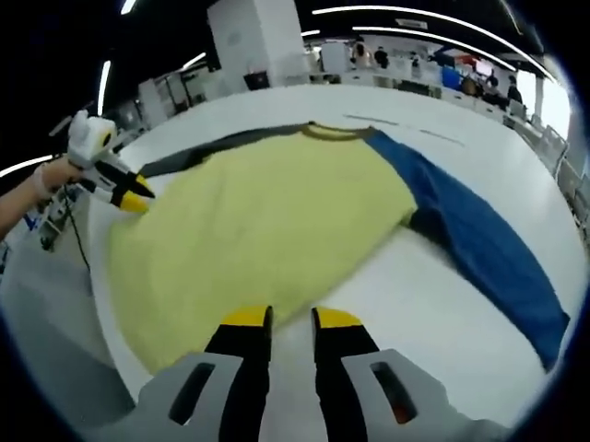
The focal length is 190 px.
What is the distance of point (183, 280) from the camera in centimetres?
13.7

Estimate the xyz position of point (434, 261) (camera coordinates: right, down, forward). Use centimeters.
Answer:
(11.6, 3.2, 12.5)

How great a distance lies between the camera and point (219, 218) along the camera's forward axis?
7.57 inches

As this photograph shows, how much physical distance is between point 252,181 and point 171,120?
145.9 centimetres

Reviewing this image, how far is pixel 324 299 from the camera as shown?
12.4 centimetres

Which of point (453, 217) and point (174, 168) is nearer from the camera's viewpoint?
point (453, 217)

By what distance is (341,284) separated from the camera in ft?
0.426

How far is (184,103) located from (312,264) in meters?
8.183

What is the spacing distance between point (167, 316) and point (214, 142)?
0.392 m

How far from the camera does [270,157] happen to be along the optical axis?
0.276 meters

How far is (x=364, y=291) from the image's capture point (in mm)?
123

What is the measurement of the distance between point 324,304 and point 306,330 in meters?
0.021

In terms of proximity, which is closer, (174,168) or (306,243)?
(306,243)

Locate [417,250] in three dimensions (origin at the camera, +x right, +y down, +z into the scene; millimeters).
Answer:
(103, 24, 135)

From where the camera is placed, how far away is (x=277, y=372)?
9.3 centimetres

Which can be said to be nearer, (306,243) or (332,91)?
(306,243)

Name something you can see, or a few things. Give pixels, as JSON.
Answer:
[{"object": "white pillar", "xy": [253, 41]}]

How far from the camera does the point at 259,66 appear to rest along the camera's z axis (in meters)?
2.137
